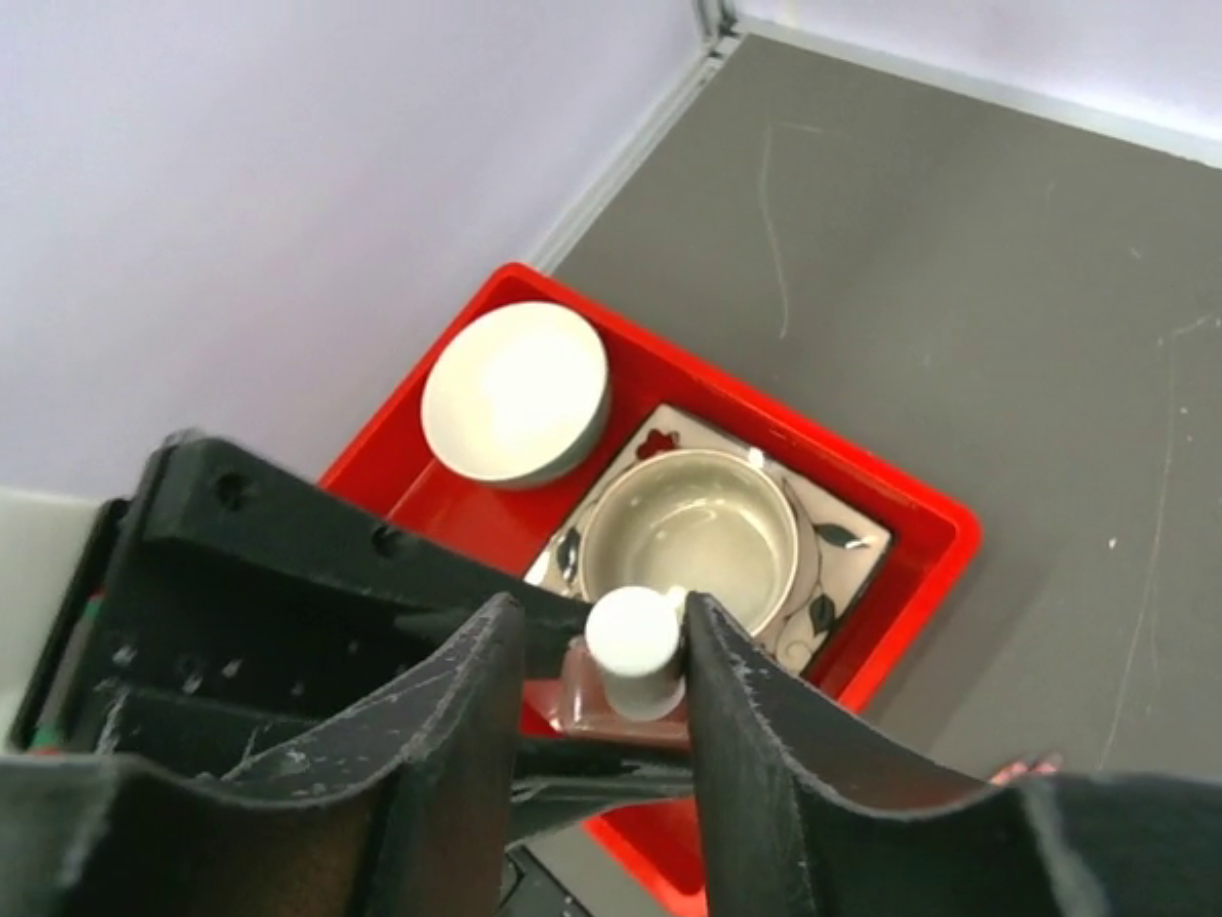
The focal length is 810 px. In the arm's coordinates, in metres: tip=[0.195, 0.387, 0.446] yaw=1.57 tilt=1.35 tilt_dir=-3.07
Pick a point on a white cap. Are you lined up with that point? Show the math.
White cap: at (630, 634)
Spot straight below the gripper: (824, 814)
Gap right in the picture ≈ 0.008 m, ignoring height (the point only appears left of the landing spot because of the viewpoint)
Gap up in the picture ≈ -0.008 m, ignoring height (the point only appears above the landing spot because of the viewpoint)
Picture right, in the arm's axes = (cos(yaw), sin(yaw)) = (cos(1.57), sin(1.57)) = (0.001, 1.000)
Picture up, in the arm's axes = (-sin(yaw), cos(yaw)) = (-1.000, 0.001)
Move = gap right · picture right + gap up · picture up = 0.008 · (0.001, 1.000) + (-0.008) · (-1.000, 0.001) = (0.008, 0.008) m
Target = tip + move = (0.195, 0.387) + (0.008, 0.008) = (0.203, 0.395) m
Distance to move = √(0.008² + 0.008²) = 0.011 m
Lined up (within 0.02 m)? 0.011 < 0.02, so yes
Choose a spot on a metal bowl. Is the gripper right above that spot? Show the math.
Metal bowl: at (694, 517)
Spot straight below the gripper: (824, 814)
Gap right in the picture ≈ -0.066 m
Gap up in the picture ≈ 0.198 m
Picture right, in the arm's axes = (cos(yaw), sin(yaw)) = (cos(1.57), sin(1.57)) = (0.001, 1.000)
Picture up, in the arm's axes = (-sin(yaw), cos(yaw)) = (-1.000, 0.001)
Move = gap right · picture right + gap up · picture up = -0.066 · (0.001, 1.000) + 0.198 · (-1.000, 0.001) = (-0.198, -0.066) m
Target = tip + move = (0.195, 0.387) + (-0.198, -0.066) = (-0.003, 0.321) m
Distance to move = √((-0.198)² + (-0.066)²) = 0.209 m
Lined up (within 0.02 m)? 0.209 ≥ 0.02, so no
